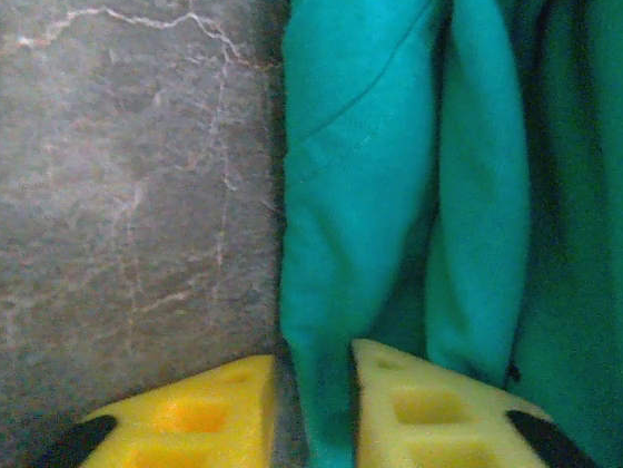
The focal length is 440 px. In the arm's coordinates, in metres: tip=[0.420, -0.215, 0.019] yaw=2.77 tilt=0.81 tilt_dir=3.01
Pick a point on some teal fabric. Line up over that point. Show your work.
Teal fabric: at (476, 161)
Spot straight below the gripper: (309, 363)
Error right in the picture ≈ 0.017 m
Error up in the picture ≈ 0.044 m
Picture right, in the arm's axes = (cos(yaw), sin(yaw)) = (cos(2.77), sin(2.77)) = (-0.932, 0.363)
Picture up, in the arm's axes = (-sin(yaw), cos(yaw)) = (-0.363, -0.932)
Move = error right * picture right + error up * picture up = 0.017 * (-0.932, 0.363) + 0.044 * (-0.363, -0.932) = (-0.032, -0.035) m
Goal = tip + move = (0.420, -0.215) + (-0.032, -0.035) = (0.388, -0.250) m
Length of the move = sqrt((-0.032)^2 + (-0.035)^2) = 0.047 m
Lined up before the move (within 0.02 m)? 0.047 >= 0.02, so no
